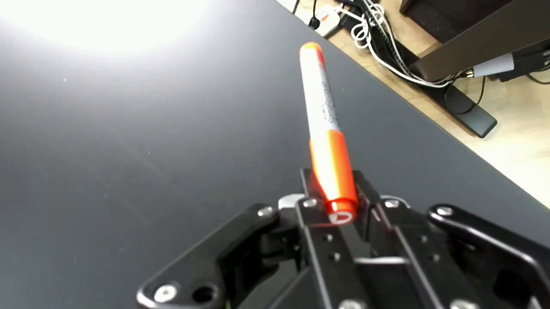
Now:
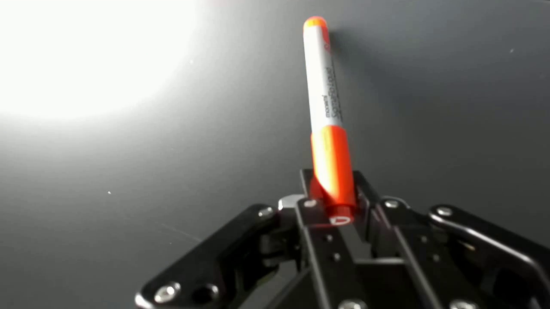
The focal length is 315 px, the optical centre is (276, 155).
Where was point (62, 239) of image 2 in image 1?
[7, 102]
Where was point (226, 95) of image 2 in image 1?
[183, 46]
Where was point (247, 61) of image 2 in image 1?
[205, 31]
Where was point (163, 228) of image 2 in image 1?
[100, 120]
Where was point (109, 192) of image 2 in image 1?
[67, 80]
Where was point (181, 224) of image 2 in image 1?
[115, 122]
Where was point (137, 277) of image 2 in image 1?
[61, 151]
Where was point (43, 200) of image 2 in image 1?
[5, 66]
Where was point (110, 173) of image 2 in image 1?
[74, 66]
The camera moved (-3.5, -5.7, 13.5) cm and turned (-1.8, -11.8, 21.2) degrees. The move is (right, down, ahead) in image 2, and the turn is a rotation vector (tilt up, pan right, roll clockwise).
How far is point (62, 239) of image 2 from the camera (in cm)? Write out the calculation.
Same point in image 1: (7, 102)
Lens distortion: small
With the camera's turn undone = (7, 102) rotated by (1.8, 11.8, -21.2) degrees = (100, 177)
Disparity in y = 177 − 239 = -62 px
Pixels from centre = 177 − 155 = 22 px
Depth = (focal length × move down − pixels from centre × move ahead) ÷ disparity = (315 × (-5.7) − 22 × 13.5) ÷ (-62) = (-1795.5 − 297) ÷ (-62) = -2092.5 ÷ (-62) = 33.8 cm
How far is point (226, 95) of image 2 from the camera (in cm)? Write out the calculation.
Same point in image 1: (183, 46)
Lens distortion: small
With the camera's turn undone = (183, 46) rotated by (1.8, 11.8, -21.2) degrees = (215, 69)
Disparity in y = 69 − 95 = -26 px
Pixels from centre = 69 − 155 = -86 px
Depth = (focal length × move down − pixels from centre × move ahead) ÷ disparity = (315 × (-5.7) − (-86) × 13.5) ÷ (-26) = (-1795.5 − (-1161)) ÷ (-26) = -634.5 ÷ (-26) = 24.4 cm
